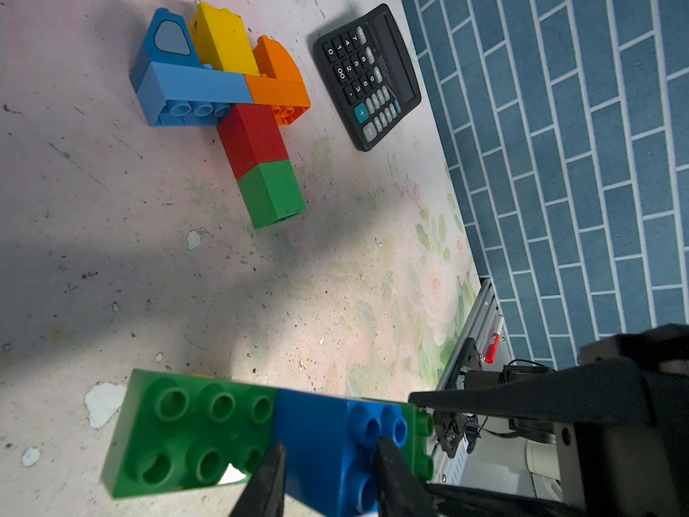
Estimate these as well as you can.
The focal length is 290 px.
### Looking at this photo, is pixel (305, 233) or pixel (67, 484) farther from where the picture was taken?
Pixel (305, 233) is deeper.

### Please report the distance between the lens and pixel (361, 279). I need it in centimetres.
About 32.3 centimetres from the camera.

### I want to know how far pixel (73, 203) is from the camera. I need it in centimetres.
14.7 centimetres from the camera.

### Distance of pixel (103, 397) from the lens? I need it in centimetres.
Roughly 14.1 centimetres from the viewpoint.

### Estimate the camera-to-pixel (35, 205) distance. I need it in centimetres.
I'd estimate 13.6 centimetres.

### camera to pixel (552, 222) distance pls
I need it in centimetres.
The depth is 58.9 centimetres.

